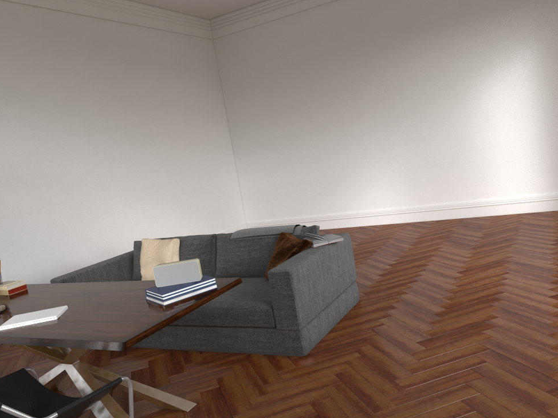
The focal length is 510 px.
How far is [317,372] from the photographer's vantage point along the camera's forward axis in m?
3.35

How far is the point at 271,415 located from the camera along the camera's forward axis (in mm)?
2900

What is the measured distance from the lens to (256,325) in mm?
3799

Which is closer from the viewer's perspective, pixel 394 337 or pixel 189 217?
pixel 394 337

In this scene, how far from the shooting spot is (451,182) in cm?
775

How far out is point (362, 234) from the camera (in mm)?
7804

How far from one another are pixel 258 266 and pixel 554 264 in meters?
2.78

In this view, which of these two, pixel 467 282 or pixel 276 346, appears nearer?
pixel 276 346

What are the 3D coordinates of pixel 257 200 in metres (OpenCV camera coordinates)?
(-0.40, -0.15, 9.43)

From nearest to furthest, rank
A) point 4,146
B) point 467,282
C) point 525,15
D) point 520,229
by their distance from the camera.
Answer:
point 467,282 < point 4,146 < point 520,229 < point 525,15

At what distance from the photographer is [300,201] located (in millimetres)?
9014

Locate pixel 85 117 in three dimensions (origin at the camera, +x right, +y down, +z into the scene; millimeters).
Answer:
(-2494, -1182, 6564)

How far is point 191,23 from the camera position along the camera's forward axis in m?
8.67

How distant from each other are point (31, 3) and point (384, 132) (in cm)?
518

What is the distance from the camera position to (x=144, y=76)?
299 inches

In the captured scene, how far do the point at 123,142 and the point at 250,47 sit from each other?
312cm

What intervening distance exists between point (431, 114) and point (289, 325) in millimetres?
5156

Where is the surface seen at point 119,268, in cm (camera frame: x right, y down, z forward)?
(-169, 63, 538)

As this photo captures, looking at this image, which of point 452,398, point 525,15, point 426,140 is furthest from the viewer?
point 426,140

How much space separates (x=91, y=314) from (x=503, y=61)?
21.5 ft

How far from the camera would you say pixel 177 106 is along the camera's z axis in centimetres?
821

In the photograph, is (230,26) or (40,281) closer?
(40,281)

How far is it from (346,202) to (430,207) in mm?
1389
